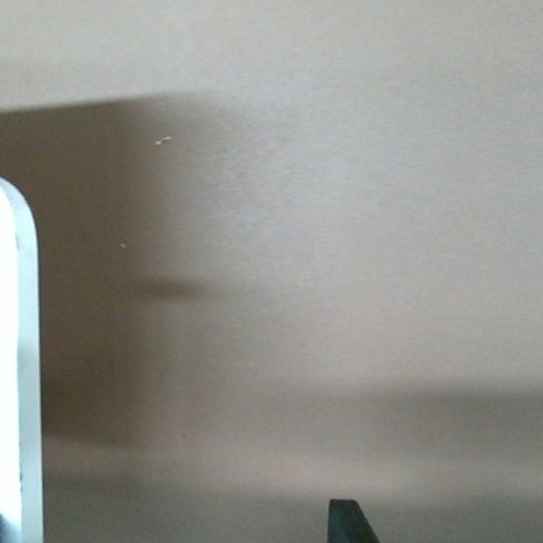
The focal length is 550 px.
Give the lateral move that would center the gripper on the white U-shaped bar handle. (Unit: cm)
Roughly 3.7cm to the left.

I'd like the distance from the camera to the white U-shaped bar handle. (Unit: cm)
About 13.0cm.

